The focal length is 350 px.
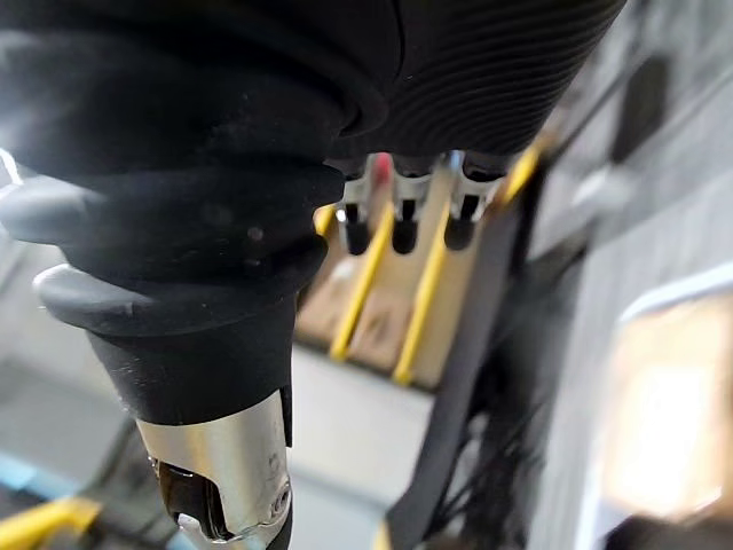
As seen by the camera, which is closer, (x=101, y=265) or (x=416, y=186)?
(x=101, y=265)

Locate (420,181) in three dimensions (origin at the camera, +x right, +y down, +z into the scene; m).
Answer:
(0.024, -0.042, 0.136)

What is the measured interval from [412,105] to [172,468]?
0.308 feet

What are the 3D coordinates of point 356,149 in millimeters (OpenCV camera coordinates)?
(-1, -35, 88)

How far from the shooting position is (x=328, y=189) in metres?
0.064

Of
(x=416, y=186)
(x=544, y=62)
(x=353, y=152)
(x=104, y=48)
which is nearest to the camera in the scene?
(x=104, y=48)

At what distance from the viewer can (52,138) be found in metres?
0.041

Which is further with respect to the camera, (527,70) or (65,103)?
(527,70)

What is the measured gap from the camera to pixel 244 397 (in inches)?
3.04

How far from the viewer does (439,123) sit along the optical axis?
77 millimetres

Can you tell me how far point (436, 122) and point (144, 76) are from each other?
0.189ft

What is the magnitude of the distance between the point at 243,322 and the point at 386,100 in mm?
50

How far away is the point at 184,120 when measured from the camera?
0.141 feet

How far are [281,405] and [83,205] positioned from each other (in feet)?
0.204

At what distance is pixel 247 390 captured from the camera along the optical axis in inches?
3.03

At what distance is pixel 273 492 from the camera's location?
0.092m

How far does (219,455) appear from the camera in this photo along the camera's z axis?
0.257 feet

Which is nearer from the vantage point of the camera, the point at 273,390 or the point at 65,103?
the point at 65,103

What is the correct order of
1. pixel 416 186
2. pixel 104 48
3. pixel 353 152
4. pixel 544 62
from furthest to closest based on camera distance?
pixel 416 186, pixel 353 152, pixel 544 62, pixel 104 48

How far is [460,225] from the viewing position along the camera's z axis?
15.3cm

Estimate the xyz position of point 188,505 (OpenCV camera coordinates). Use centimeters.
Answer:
(-4.0, 5.1, 8.1)

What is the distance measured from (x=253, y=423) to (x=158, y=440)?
2.0cm

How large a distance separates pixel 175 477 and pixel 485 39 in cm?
10.5
